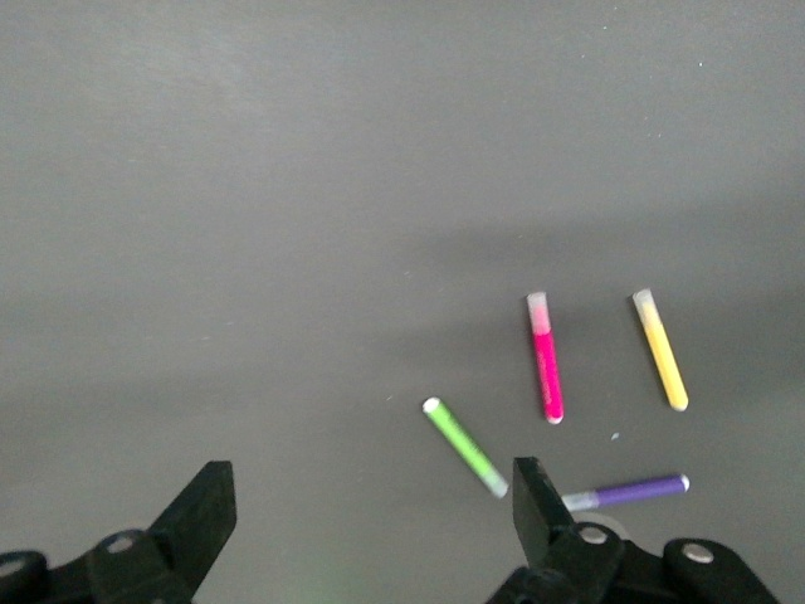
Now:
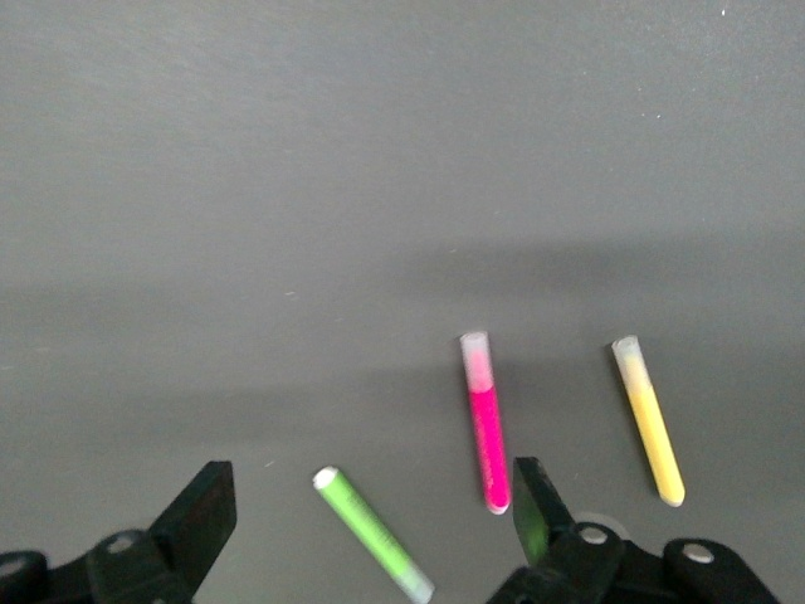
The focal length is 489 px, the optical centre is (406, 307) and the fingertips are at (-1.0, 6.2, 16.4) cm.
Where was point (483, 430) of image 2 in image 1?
[544, 363]
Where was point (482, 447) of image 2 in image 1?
[543, 375]
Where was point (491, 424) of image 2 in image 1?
[549, 358]
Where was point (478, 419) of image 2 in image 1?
[540, 355]
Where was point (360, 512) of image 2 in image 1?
[456, 429]
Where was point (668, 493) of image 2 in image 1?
[676, 403]
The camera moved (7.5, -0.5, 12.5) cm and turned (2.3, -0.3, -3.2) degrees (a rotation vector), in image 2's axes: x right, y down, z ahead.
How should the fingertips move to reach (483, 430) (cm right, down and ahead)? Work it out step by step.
Match in image 1: (544, 363)
Lens distortion: small
Without the rotation = (544, 363) rotated by (-2.3, 0.3, 3.2) degrees = (544, 391)
Parallax in x = 544 - 483 = 61 px
Pixels from centre = 544 - 406 = 138 px
Depth = (focal length * move right - pixels from centre * move ahead) / parallax = (489 * 7.5 - 138 * 12.5) / 61 = (3667.5 - 1725) / 61 = 1942.5 / 61 = 31.8 cm
Right of the camera = (x - centre x) * depth / focal length = (483 - 406) * 31.8 / 489 = 5.0 cm
Down from the camera = (y - centre y) * depth / focal length = (430 - 307) * 31.8 / 489 = 8.0 cm
Offset = (right, down, depth) - fingertips = (5.0, 8.0, 31.8) - (-1.0, 6.2, 16.4) = (6.0, 1.8, 15.4) cm
If I closed now, would that point be between the fingertips? no
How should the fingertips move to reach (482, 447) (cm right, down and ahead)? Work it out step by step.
Match in image 1: (543, 375)
Lens distortion: small
Without the rotation = (543, 375) rotated by (-2.3, 0.3, 3.2) degrees = (542, 403)
Parallax in x = 542 - 482 = 60 px
Pixels from centre = 542 - 406 = 136 px
Depth = (focal length * move right - pixels from centre * move ahead) / parallax = (489 * 7.5 - 136 * 12.5) / 60 = (3667.5 - 1700) / 60 = 1967.5 / 60 = 32.8 cm
Right of the camera = (x - centre x) * depth / focal length = (482 - 406) * 32.8 / 489 = 5.1 cm
Down from the camera = (y - centre y) * depth / focal length = (447 - 307) * 32.8 / 489 = 9.4 cm
Offset = (right, down, depth) - fingertips = (5.1, 9.4, 32.8) - (-1.0, 6.2, 16.4) = (6.1, 3.2, 16.4) cm
If I closed now, would that point be between the fingertips? no
